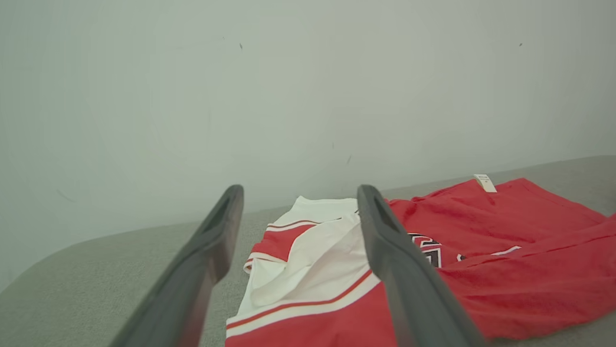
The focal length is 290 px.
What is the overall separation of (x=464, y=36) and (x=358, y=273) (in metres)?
0.526

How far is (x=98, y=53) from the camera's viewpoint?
45.6cm

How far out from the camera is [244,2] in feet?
1.531

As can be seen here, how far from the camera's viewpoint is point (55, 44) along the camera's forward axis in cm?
43.9

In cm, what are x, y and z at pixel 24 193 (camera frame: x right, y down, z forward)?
(-54.1, 4.0, 51.4)

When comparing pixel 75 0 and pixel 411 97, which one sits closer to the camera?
pixel 75 0

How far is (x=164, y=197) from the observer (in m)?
0.569

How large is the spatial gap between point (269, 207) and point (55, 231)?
0.433 m

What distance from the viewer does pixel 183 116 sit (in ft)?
1.700

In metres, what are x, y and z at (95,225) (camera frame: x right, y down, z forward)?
(-0.430, 0.105, 0.563)

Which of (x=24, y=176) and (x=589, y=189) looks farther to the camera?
(x=24, y=176)

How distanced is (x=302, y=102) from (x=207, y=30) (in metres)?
0.205

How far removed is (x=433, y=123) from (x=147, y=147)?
56.9 cm

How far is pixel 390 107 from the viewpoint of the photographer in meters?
0.579

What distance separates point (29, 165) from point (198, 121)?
32.3cm

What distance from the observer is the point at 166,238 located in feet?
1.309

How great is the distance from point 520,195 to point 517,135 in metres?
0.340

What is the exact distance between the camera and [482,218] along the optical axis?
1.068 feet

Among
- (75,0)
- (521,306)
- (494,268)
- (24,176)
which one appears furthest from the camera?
(24,176)

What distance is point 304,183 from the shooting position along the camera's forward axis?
2.009 ft

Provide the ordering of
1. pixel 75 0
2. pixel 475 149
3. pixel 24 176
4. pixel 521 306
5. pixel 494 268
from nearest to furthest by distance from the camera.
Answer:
pixel 521 306, pixel 494 268, pixel 75 0, pixel 24 176, pixel 475 149

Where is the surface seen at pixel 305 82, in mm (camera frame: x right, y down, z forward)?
(-5, -168, 533)

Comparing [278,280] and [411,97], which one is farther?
[411,97]
